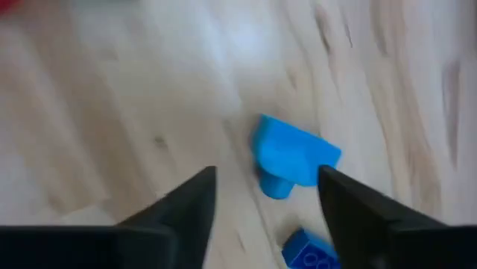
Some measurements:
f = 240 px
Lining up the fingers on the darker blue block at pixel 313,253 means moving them 5.2 centimetres right and 11.7 centimetres down.
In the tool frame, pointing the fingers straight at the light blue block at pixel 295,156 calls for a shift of 3.0 centimetres right and 2.4 centimetres down.
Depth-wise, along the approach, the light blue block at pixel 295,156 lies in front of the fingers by 7.2 centimetres.
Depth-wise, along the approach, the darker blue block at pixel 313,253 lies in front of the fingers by 6.7 centimetres.
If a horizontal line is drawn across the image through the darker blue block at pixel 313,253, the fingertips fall above it.
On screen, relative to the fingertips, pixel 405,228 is lower.
